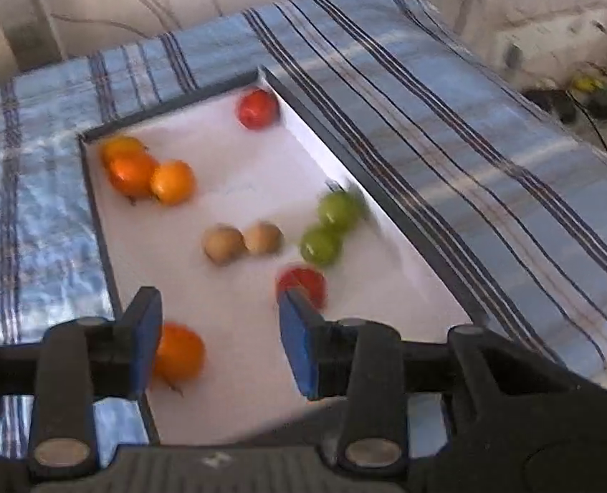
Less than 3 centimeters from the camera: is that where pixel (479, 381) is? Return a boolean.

false

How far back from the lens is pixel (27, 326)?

About 33.1 centimeters.

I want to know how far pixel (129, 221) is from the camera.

Approximately 38.5 centimeters.

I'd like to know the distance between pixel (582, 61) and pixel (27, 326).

About 117.8 centimeters, straight-line.

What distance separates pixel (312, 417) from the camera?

Maybe 23.6 centimeters.

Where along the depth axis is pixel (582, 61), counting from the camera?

Approximately 103.4 centimeters.

